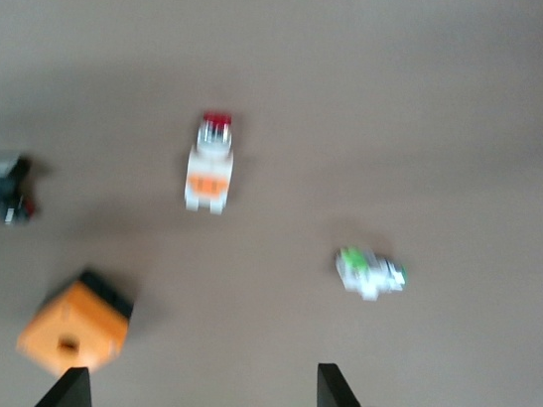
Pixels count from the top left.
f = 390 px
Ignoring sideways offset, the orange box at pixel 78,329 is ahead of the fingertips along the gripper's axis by 18.8 centimetres.
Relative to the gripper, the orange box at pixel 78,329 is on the left.
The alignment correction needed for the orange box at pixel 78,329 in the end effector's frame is 13.1 centimetres to the left and 4.8 centimetres down.
